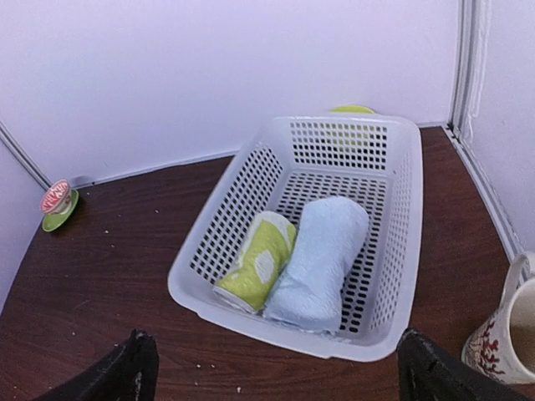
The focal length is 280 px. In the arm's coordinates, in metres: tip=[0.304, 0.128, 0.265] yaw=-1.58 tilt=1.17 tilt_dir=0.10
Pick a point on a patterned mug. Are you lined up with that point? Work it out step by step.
Patterned mug: pixel (498, 350)
Where the gripper would land if it went straight down: (332, 389)
Error right in the image ≈ 0.156 m
Error up in the image ≈ -0.009 m (as if seen from straight overhead; perspective puts the point's pixel above the landing spot)
Image right, in the arm's axes = (cos(yaw), sin(yaw)) = (cos(-1.58), sin(-1.58)) = (-0.009, -1.000)
Image up, in the arm's axes = (-sin(yaw), cos(yaw)) = (1.000, -0.009)
Move = error right × image right + error up × image up = 0.156 × (-0.009, -1.000) + (-0.009) × (1.000, -0.009) = (-0.010, -0.156) m
Goal = tip + move = (0.304, 0.128) + (-0.010, -0.156) = (0.294, -0.028) m
Distance to move = √((-0.010)² + (-0.156)²) = 0.156 m
Lined up (within 0.02 m)? 0.156 ≥ 0.02, so no
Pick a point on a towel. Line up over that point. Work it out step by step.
Towel: pixel (246, 286)
Where the gripper would land if it went straight down: (332, 389)
Error right in the image ≈ -0.085 m
Error up in the image ≈ 0.123 m
Image right, in the arm's axes = (cos(yaw), sin(yaw)) = (cos(-1.58), sin(-1.58)) = (-0.009, -1.000)
Image up, in the arm's axes = (-sin(yaw), cos(yaw)) = (1.000, -0.009)
Move = error right × image right + error up × image up = -0.085 × (-0.009, -1.000) + 0.123 × (1.000, -0.009) = (0.124, 0.084) m
Goal = tip + move = (0.304, 0.128) + (0.124, 0.084) = (0.428, 0.212) m
Distance to move = √(0.124² + 0.084²) = 0.150 m
Already lined up (within 0.02 m)? 0.150 ≥ 0.02, so no
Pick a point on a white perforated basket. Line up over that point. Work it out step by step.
White perforated basket: pixel (363, 158)
Where the gripper would land if it went straight down: (332, 389)
Error right in the image ≈ 0.100 m
Error up in the image ≈ 0.340 m
Image right, in the arm's axes = (cos(yaw), sin(yaw)) = (cos(-1.58), sin(-1.58)) = (-0.009, -1.000)
Image up, in the arm's axes = (-sin(yaw), cos(yaw)) = (1.000, -0.009)
Move = error right × image right + error up × image up = 0.100 × (-0.009, -1.000) + 0.340 × (1.000, -0.009) = (0.339, -0.103) m
Goal = tip + move = (0.304, 0.128) + (0.339, -0.103) = (0.643, 0.025) m
Distance to move = √(0.339² + (-0.103)²) = 0.354 m
Already lined up (within 0.02 m)? 0.354 ≥ 0.02, so no
